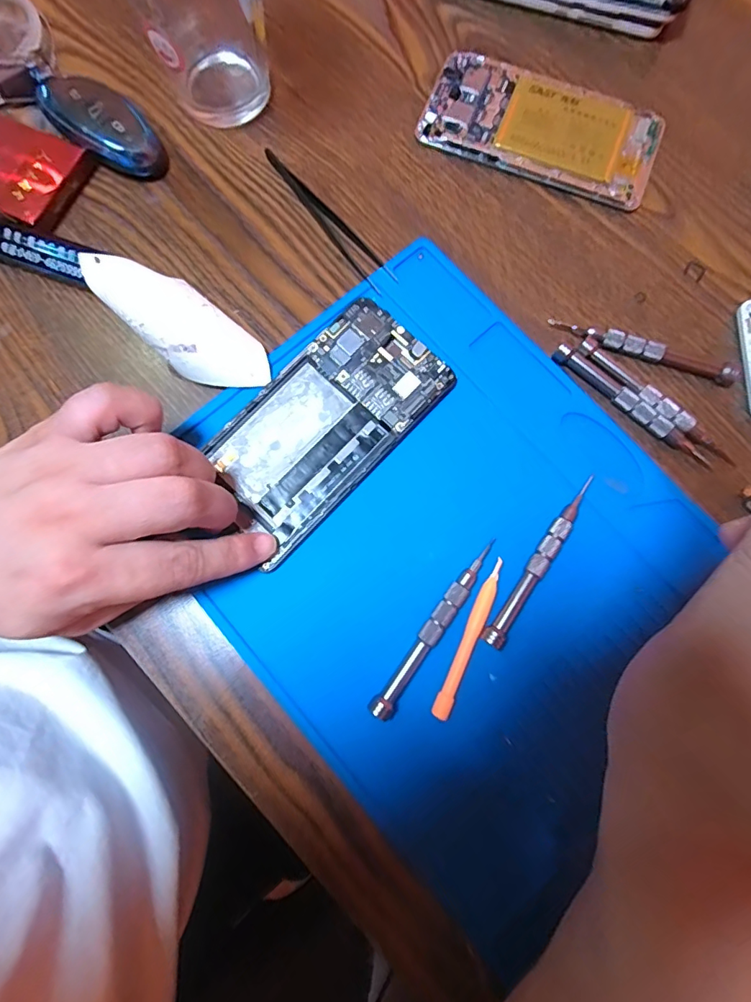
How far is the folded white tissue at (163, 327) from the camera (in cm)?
24.5
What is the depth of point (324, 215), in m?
0.28
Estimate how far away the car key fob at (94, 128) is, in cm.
28.2
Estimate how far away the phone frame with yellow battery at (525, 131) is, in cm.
29.0
